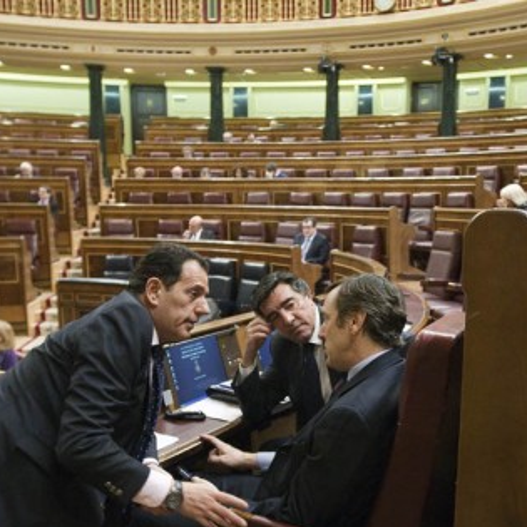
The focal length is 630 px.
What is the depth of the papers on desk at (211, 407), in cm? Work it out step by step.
Opposite edges: (180, 408), (242, 415)
True size ≈ 17.5 cm
Size in the image = sqrt((242 - 180)^2 + (415 - 408)^2) = 62 px
Distance from the camera = focal length * true size / size in the image = 630 * 17.5 / 62 = 177.8 cm
